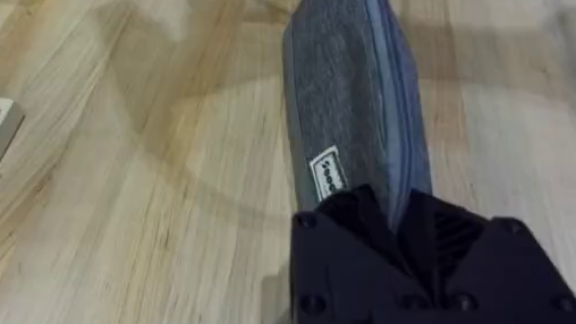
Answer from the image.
* **camera depth of the spot at column 81, row 57:** 0.311 meters
* **the spot at column 497, row 92 depth value:** 0.327 meters
* **the spot at column 70, row 77 depth estimate:** 0.300 meters
* **more remote of the spot at column 242, row 173 and the spot at column 149, row 289:** the spot at column 242, row 173
* **the spot at column 138, row 42 distance from lens:** 0.324 meters
* **distance camera to the spot at column 229, row 180:** 0.265 meters
* **distance between the spot at column 81, row 57 and the spot at column 70, row 77:** 0.021 meters
* **the spot at column 149, row 289 ↔ the spot at column 242, row 173 distance:** 0.089 meters
